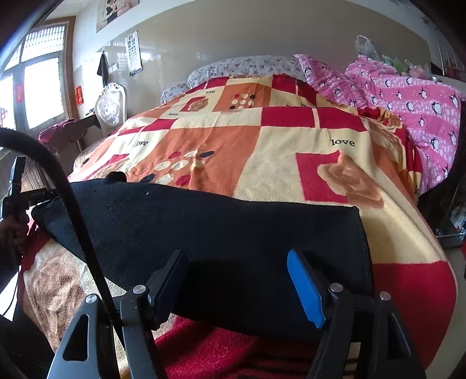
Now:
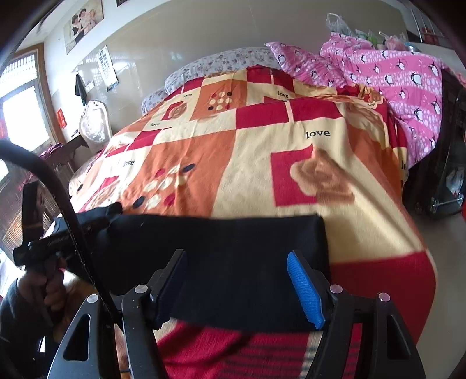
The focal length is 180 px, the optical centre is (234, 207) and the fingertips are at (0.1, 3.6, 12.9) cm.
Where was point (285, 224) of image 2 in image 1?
[322, 212]
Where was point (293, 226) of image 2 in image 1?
[332, 216]
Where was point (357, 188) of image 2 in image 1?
[386, 195]
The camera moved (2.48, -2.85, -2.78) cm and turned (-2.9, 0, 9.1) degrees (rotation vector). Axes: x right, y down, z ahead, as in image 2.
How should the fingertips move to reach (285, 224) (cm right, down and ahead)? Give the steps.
Same point in image 1: (322, 212)
Lens distortion: too large to triangulate
Depth by eye ~ 16.4 cm
Right of the camera ~ 4.8 cm
Down from the camera ~ 1.6 cm
Offset = (right, down, depth) - fingertips = (4.8, 1.6, 16.4) - (0.1, 3.6, 12.9) = (4.7, -2.0, 3.5) cm
If I closed now, would that point be between the fingertips? no
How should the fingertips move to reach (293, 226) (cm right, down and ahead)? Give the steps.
Same point in image 1: (332, 216)
Lens distortion: too large to triangulate
Depth by eye ~ 15.8 cm
Right of the camera ~ 5.4 cm
Down from the camera ~ 1.8 cm
Offset = (right, down, depth) - fingertips = (5.4, 1.8, 15.8) - (0.1, 3.6, 12.9) = (5.3, -1.8, 2.9) cm
If I closed now, would that point be between the fingertips? no
